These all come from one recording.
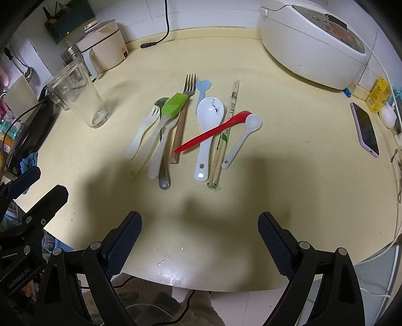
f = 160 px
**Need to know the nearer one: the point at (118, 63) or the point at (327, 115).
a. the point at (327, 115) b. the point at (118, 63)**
a. the point at (327, 115)

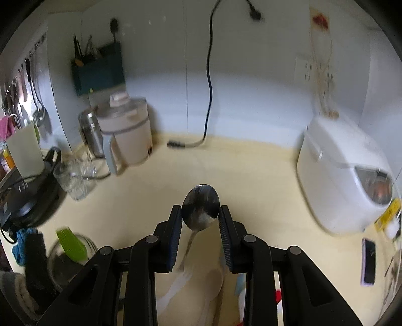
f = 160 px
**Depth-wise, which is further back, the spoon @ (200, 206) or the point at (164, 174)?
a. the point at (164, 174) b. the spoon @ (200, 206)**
a. the point at (164, 174)

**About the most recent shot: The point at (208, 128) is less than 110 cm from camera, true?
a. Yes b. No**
a. Yes

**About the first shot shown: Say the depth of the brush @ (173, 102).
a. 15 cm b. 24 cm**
b. 24 cm

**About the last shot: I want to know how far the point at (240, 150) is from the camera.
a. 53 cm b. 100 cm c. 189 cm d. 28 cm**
a. 53 cm

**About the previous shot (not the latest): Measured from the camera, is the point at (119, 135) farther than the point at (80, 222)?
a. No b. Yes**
b. Yes

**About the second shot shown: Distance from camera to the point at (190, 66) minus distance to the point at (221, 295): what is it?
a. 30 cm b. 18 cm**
b. 18 cm

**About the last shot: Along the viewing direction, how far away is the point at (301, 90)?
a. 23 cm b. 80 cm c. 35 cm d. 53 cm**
c. 35 cm

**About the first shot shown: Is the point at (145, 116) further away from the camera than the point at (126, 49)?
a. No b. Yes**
a. No

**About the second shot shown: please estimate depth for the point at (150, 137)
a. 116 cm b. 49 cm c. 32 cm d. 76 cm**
b. 49 cm

